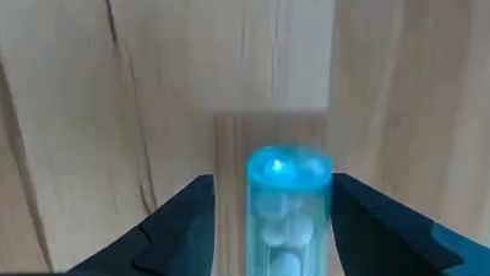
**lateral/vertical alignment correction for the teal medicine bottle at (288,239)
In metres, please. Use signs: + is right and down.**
[0.003, 0.015]

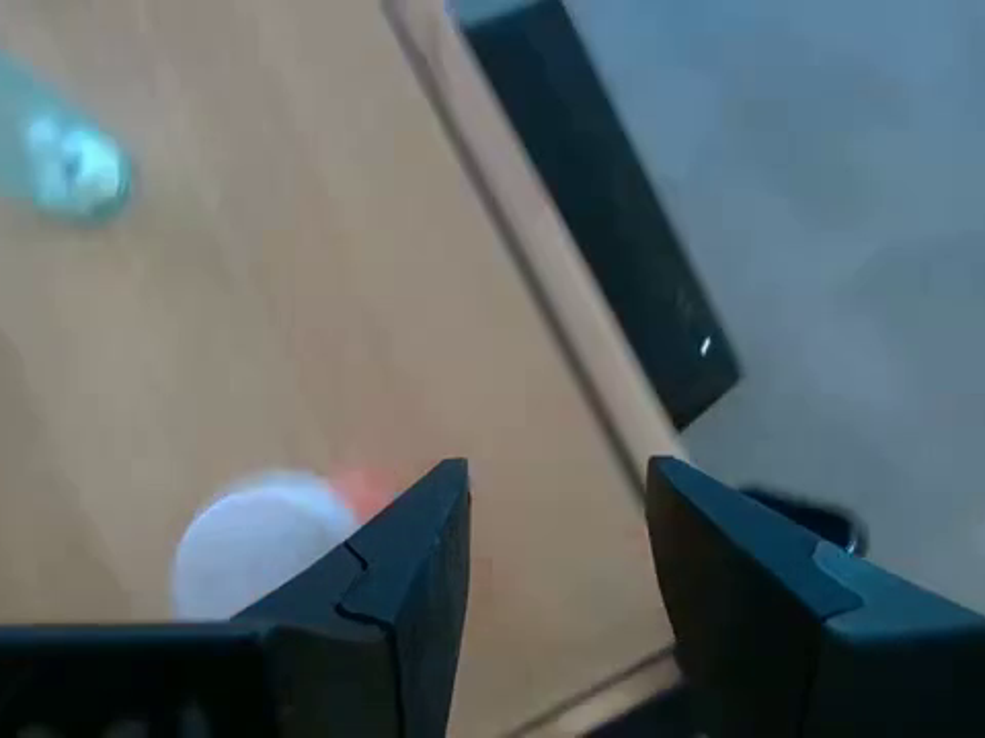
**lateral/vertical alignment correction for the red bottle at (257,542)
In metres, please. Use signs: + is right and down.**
[-0.046, 0.000]

